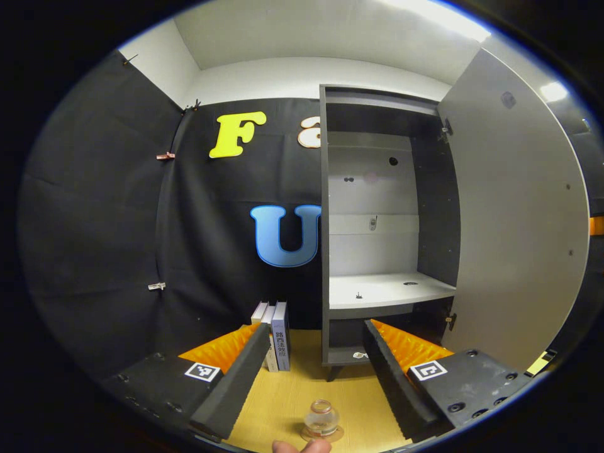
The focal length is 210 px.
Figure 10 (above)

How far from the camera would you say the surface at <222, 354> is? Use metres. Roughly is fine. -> Approx. 0.09 meters.
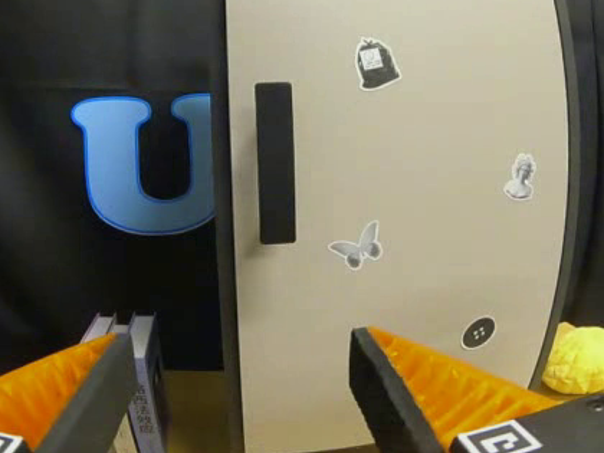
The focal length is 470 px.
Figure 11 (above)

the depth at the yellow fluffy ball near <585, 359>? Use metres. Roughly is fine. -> Approx. 0.69 meters.
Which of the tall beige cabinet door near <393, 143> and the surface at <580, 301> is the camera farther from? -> The surface at <580, 301>.
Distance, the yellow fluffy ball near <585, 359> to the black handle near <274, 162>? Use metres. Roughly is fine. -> Approx. 0.72 meters.
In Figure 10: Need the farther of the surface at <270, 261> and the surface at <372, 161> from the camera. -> The surface at <270, 261>.
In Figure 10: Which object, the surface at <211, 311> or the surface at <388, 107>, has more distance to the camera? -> The surface at <211, 311>.
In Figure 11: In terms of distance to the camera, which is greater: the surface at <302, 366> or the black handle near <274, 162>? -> The surface at <302, 366>.
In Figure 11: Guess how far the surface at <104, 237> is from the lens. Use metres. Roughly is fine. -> Approx. 0.85 meters.
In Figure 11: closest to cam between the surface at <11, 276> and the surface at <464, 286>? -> The surface at <464, 286>.
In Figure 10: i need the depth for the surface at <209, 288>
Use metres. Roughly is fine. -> Approx. 0.87 meters.
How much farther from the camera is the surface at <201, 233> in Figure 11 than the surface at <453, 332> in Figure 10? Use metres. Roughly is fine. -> 0.53 meters.
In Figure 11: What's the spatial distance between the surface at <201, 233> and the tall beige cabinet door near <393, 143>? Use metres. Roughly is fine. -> Approx. 0.55 meters.
